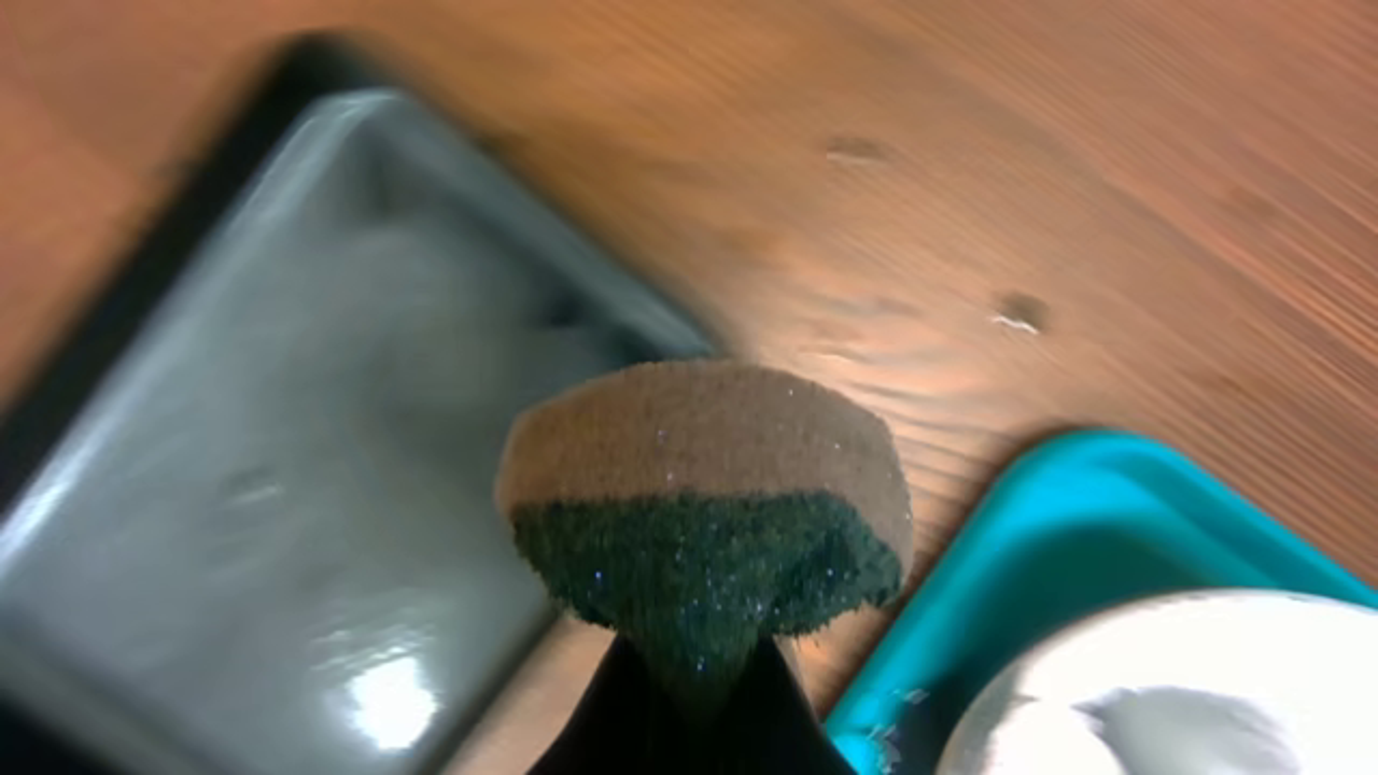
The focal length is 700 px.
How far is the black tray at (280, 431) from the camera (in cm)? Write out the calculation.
True size ≈ 20.1 cm
Opposite edges: (76, 333), (513, 669)
Size in the image = √((513 - 76)² + (669 - 333)²) = 551 px
Distance from the camera = focal length × true size / size in the image = 700 × 20.1 / 551 = 25.5 cm
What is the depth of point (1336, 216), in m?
0.27
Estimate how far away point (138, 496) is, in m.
0.25
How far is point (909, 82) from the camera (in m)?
0.26
